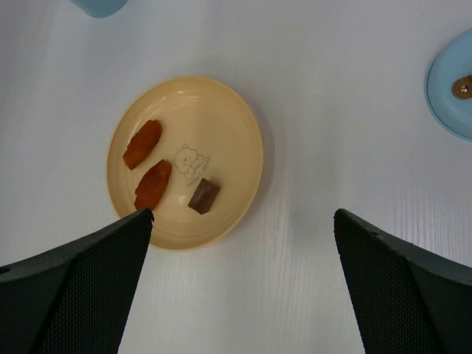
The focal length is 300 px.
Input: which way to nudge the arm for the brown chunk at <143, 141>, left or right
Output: left
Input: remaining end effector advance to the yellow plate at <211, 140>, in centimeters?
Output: 17.3 cm
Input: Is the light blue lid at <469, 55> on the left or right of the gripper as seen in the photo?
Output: right
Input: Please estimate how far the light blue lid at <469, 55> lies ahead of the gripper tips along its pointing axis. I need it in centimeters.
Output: 16.9 cm
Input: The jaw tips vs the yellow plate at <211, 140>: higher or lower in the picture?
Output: lower
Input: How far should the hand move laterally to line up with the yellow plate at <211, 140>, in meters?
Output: left 0.038 m
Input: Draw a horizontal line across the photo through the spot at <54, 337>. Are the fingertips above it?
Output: yes
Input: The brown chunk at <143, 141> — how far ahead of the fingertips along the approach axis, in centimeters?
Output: 18.1 cm
